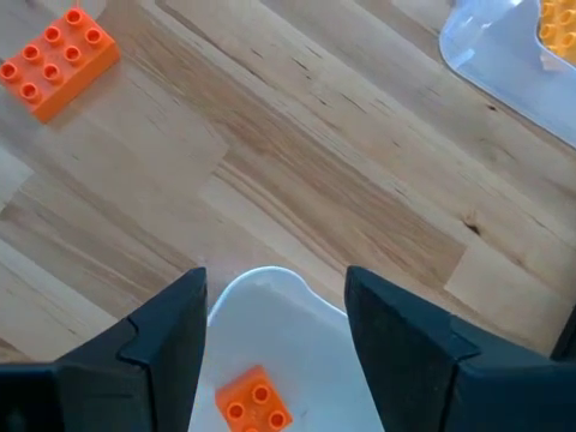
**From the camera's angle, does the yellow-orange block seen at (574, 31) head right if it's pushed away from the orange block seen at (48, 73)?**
yes

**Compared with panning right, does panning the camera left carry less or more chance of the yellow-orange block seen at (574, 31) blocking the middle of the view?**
less

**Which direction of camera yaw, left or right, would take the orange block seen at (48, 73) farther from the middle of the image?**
right

